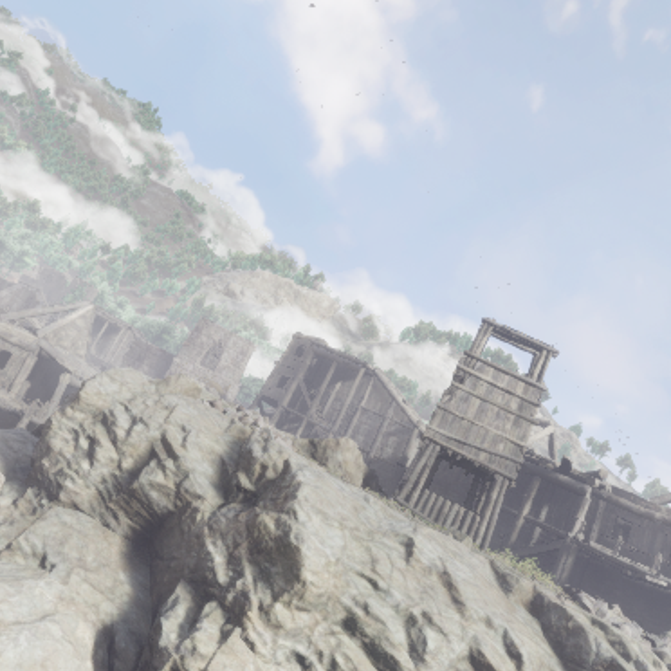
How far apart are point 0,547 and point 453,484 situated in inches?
887

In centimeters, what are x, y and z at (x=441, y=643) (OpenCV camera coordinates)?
(231, 661, 1268)

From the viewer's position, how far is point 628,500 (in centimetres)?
2652

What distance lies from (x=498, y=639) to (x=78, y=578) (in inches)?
382

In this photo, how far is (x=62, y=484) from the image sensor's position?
15.5m

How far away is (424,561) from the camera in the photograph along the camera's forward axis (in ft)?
46.5

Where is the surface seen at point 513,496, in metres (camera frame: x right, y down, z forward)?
(9.08, 8.20, 29.36)

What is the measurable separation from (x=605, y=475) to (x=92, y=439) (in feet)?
73.5

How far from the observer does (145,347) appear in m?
58.0

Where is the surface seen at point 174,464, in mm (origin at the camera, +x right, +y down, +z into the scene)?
(-4157, 3363, 15415)

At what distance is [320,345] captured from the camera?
44.8m

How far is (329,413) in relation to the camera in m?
44.8

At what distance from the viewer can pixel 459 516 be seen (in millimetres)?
21066

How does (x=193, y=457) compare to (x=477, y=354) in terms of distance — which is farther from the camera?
(x=477, y=354)

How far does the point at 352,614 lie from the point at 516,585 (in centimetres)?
537

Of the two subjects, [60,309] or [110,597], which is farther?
[60,309]

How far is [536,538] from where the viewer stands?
27.7 meters

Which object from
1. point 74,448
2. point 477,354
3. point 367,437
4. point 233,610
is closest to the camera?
point 233,610

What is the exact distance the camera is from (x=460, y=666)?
12.9m

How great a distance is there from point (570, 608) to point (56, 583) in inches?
493

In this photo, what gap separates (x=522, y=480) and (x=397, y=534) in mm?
17090

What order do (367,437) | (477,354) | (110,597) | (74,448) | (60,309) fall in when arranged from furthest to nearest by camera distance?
(367,437) > (60,309) > (477,354) > (74,448) > (110,597)

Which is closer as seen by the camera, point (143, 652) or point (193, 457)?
point (143, 652)
